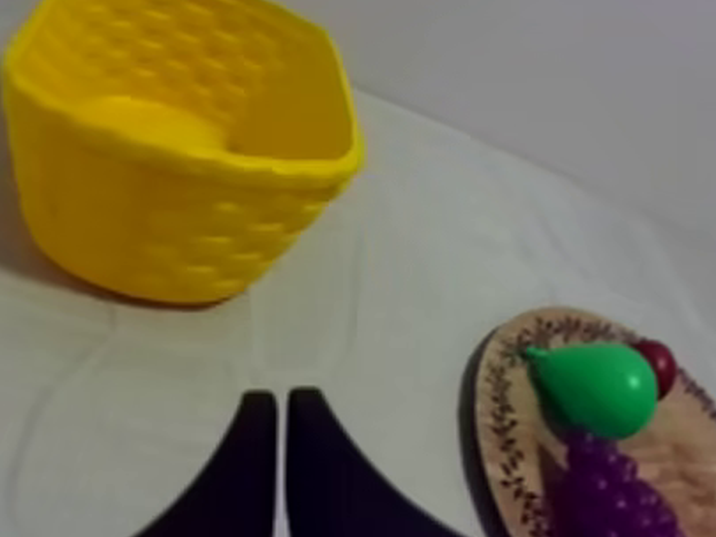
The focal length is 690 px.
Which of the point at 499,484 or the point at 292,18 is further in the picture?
the point at 292,18

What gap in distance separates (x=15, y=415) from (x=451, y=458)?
241 mm

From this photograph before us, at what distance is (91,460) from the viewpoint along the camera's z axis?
28.3cm

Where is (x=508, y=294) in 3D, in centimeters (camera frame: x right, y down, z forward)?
(12.4, 2.0, 55.5)

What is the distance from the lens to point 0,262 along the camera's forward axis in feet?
1.121

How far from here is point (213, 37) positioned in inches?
18.80

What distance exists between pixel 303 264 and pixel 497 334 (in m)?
0.147

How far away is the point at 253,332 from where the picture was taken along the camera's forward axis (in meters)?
0.395

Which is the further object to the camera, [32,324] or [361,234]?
[361,234]

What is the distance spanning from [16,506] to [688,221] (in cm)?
88.6

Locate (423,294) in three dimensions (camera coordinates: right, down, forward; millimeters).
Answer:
(48, 19, 500)

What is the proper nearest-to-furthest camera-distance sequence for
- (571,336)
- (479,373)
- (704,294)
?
(479,373) → (571,336) → (704,294)

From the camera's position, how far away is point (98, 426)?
11.76 inches

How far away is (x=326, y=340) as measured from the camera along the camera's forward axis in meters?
0.417

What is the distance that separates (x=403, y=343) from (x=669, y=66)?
0.526 metres

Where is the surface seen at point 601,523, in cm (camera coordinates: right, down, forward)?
(13.8, 13.8, 34.2)

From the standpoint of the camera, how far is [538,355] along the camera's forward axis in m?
0.473

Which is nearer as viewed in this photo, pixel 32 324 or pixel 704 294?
pixel 32 324

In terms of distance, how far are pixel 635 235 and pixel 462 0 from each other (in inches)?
13.94

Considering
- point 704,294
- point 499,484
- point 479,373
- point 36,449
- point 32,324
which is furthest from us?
point 704,294

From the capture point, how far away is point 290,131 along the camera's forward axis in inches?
17.94

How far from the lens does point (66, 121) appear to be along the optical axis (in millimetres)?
270
